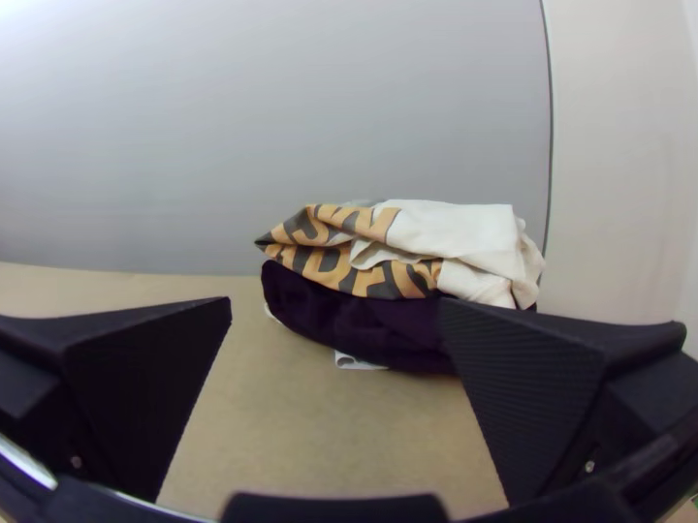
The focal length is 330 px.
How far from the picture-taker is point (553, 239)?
0.715m

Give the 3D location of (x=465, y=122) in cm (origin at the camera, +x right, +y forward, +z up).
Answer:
(25.1, 63.1, 28.8)

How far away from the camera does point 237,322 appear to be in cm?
41.1

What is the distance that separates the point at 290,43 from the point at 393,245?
500 mm

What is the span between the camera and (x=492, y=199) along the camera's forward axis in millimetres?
693

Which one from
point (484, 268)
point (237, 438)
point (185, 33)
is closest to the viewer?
point (237, 438)

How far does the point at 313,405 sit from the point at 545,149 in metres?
0.743

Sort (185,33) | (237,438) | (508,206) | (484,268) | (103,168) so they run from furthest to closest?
(103,168), (185,33), (508,206), (484,268), (237,438)

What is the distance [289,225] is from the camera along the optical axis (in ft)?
1.142

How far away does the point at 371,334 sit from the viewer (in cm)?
31.0

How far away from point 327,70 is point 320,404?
582 millimetres

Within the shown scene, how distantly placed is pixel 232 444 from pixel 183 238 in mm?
542

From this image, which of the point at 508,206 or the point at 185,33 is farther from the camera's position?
the point at 185,33

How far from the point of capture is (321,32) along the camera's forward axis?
545mm

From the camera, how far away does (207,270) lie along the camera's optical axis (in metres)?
0.682

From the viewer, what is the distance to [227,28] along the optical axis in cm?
52.1

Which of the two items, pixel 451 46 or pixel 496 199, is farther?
pixel 496 199

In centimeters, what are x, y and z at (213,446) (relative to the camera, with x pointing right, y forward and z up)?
(-10.3, 21.8, -14.9)

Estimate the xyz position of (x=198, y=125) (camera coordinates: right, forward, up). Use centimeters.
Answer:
(-30.7, 58.5, 27.0)

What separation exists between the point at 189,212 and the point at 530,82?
2.707ft

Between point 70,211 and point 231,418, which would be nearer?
point 231,418

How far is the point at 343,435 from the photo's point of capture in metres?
0.243

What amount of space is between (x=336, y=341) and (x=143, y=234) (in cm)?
56.1
